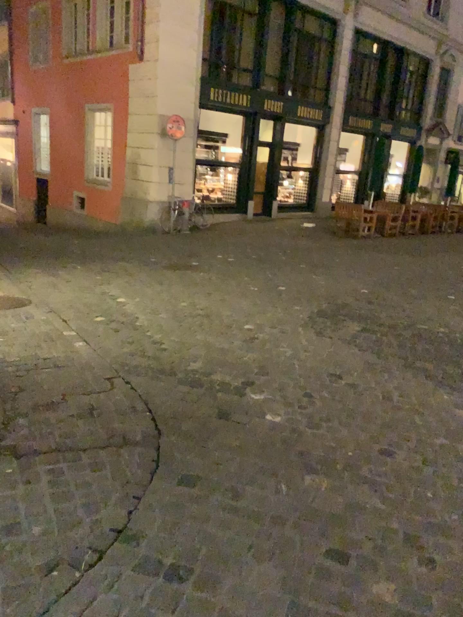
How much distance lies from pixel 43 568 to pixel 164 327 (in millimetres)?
2894

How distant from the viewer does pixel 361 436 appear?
275 centimetres

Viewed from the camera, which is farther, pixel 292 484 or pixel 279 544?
pixel 292 484

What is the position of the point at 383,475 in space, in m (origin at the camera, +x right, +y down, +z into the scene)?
(0.71, 0.81, 2.39)

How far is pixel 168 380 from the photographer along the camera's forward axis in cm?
334

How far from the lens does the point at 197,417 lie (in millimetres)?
2854

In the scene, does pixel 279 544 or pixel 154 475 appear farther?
pixel 154 475

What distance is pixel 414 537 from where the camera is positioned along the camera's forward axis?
6.49 feet

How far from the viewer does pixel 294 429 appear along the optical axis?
2783 millimetres

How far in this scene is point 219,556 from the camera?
5.89 ft

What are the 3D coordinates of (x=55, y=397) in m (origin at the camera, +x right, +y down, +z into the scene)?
(-0.99, 0.55, 2.91)

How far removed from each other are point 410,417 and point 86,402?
187 cm

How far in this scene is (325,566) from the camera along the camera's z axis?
179 cm

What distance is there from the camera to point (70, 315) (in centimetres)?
466

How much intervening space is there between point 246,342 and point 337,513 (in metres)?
2.25

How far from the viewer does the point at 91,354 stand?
3725 mm

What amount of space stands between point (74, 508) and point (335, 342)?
284 cm

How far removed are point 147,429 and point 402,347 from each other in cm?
253

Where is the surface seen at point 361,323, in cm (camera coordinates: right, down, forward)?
(127, 21, 497)

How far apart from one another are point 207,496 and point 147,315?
2.87 metres
